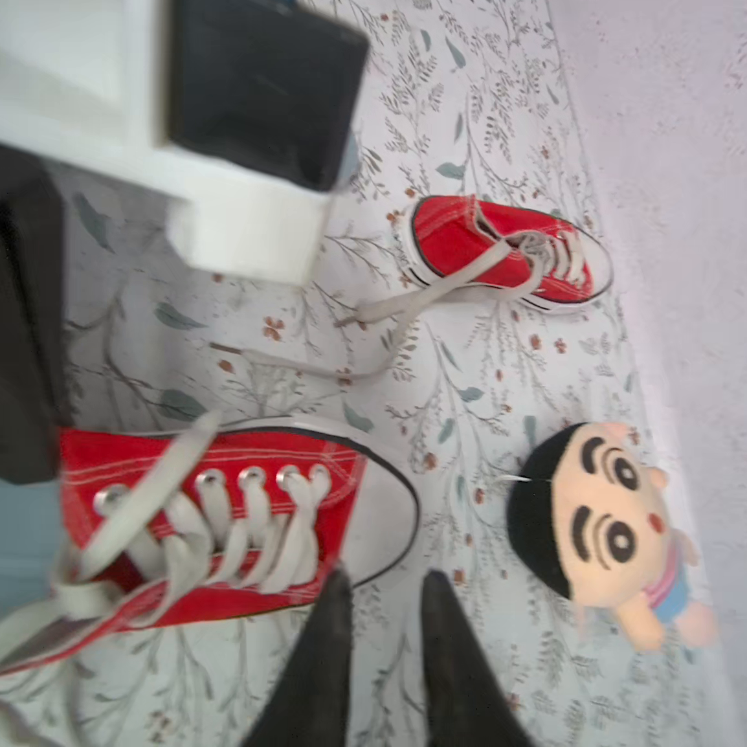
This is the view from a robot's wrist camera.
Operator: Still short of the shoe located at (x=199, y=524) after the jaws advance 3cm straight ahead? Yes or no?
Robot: yes
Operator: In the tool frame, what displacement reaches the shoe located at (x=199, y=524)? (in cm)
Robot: left: 6.6cm; down: 3.0cm; forward: 4.6cm
